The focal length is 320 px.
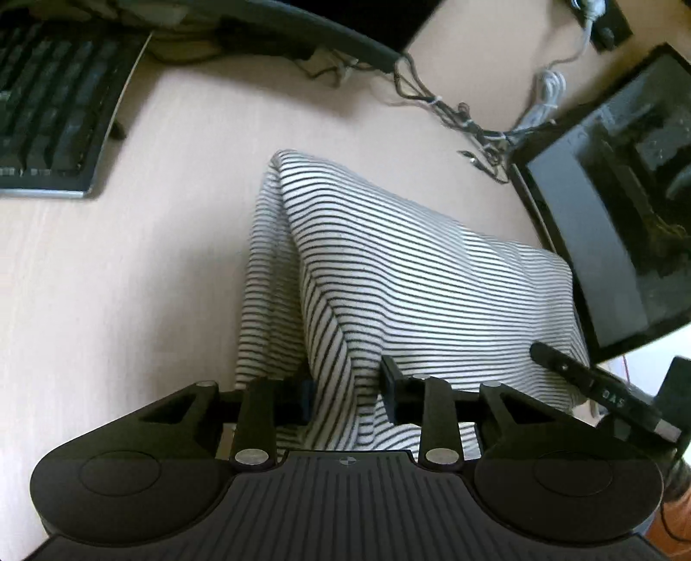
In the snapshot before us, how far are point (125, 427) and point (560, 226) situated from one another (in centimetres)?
50.5

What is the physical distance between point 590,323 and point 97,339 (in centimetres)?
49.0

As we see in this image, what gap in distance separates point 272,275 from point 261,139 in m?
0.12

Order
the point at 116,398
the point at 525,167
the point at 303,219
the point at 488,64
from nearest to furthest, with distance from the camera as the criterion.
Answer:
the point at 116,398 < the point at 303,219 < the point at 488,64 < the point at 525,167

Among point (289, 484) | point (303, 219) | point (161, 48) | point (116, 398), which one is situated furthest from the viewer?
point (161, 48)

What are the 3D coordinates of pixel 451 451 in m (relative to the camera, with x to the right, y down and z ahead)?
(0.023, 0.037, 0.062)

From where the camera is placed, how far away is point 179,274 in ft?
0.47

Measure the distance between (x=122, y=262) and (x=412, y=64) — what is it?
383 mm

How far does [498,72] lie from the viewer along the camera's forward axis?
361mm

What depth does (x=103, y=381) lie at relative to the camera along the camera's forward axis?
0.343ft

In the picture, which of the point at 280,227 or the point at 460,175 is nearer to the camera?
the point at 280,227

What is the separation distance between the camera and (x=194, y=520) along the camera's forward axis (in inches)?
1.58

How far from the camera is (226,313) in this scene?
14.9 cm

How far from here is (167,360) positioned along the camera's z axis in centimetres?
12.5

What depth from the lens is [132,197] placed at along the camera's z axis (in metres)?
0.14

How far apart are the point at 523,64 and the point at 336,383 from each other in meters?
0.50

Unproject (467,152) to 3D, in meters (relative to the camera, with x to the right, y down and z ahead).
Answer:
(0.165, -0.181, 0.397)

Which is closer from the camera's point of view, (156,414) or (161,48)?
(156,414)

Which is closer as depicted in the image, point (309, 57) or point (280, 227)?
point (280, 227)

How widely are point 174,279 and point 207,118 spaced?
12.7cm

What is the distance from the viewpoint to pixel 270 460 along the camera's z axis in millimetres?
61

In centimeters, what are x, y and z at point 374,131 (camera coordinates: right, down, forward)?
(2.7, -15.1, 29.5)

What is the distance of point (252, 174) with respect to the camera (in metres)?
0.19
